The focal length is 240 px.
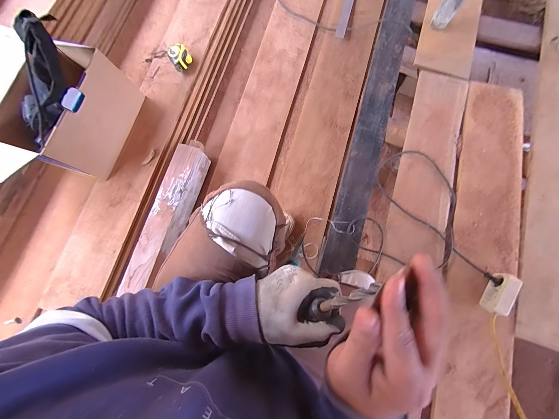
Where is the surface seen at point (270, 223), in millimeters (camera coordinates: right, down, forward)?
(-14, 21, 350)

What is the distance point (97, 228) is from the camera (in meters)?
0.761

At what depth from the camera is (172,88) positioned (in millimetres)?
867

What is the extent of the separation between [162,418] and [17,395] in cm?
9.1

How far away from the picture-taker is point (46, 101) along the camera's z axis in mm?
633

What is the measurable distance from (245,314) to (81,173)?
815 mm

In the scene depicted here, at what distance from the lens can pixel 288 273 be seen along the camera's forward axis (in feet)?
0.932

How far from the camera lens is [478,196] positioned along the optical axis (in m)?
0.744

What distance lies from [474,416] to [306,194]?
2.473 ft

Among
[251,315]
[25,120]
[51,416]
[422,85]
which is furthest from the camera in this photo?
[422,85]

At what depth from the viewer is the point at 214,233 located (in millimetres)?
326

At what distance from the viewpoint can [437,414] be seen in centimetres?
61.9

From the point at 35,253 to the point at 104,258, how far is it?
0.822 feet

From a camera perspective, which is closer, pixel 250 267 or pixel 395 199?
pixel 250 267

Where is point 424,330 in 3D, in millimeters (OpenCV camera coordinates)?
(112, 94, 184)

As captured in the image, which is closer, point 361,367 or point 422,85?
point 361,367

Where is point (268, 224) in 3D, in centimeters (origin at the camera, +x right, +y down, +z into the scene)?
(-1.7, 2.2, 34.7)

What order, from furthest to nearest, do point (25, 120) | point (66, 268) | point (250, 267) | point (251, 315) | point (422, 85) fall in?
1. point (422, 85)
2. point (66, 268)
3. point (25, 120)
4. point (250, 267)
5. point (251, 315)

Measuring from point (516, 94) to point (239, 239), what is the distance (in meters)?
1.134

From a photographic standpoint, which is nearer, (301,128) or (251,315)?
(251,315)

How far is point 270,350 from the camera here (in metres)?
0.339

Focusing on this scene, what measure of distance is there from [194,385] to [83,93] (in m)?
0.825

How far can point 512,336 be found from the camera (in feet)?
2.133
